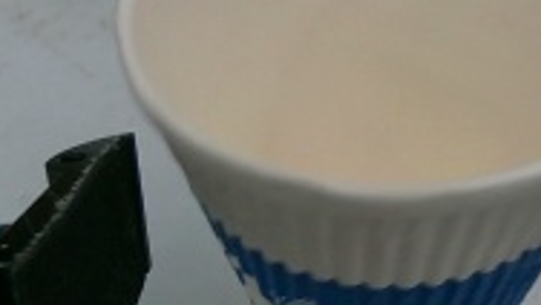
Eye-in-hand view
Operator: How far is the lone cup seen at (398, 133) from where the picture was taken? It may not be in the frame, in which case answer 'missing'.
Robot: 11.5cm.
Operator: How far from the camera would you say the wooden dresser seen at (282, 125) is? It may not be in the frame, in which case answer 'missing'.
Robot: missing
